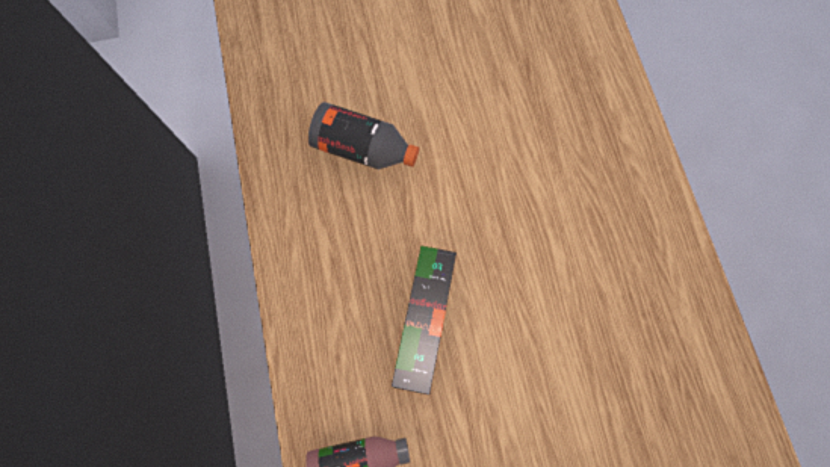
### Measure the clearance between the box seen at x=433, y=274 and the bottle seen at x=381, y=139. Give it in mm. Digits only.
116

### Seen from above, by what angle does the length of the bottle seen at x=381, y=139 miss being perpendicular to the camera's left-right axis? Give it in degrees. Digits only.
66

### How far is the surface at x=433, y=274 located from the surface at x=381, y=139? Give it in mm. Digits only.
196

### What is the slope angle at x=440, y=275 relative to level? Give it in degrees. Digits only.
0

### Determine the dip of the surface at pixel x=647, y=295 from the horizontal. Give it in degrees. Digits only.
0

